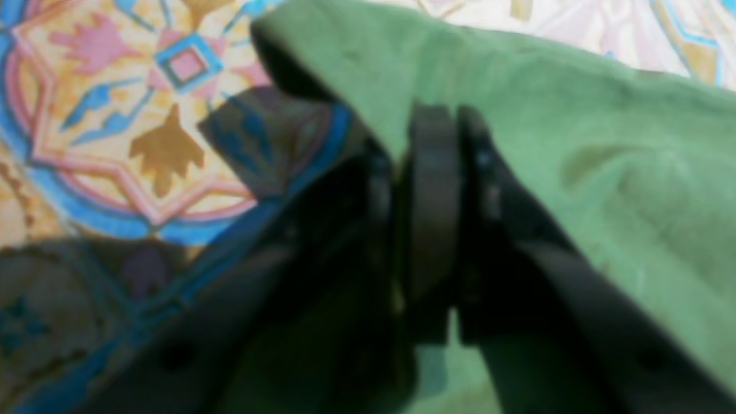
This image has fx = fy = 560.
1. Is it point 55,323 or point 605,335 that's farther from the camera?
[A] point 605,335
[B] point 55,323
[B]
2. Is point 114,96 farther from the camera than point 236,331?
[A] Yes
[B] No
[A]
3. Is it point 100,300 or point 658,341 that's farther from the camera?
[A] point 658,341
[B] point 100,300
[B]
4. Give me the depth of point 703,37.
[A] 178 mm
[B] 110 mm
[A]
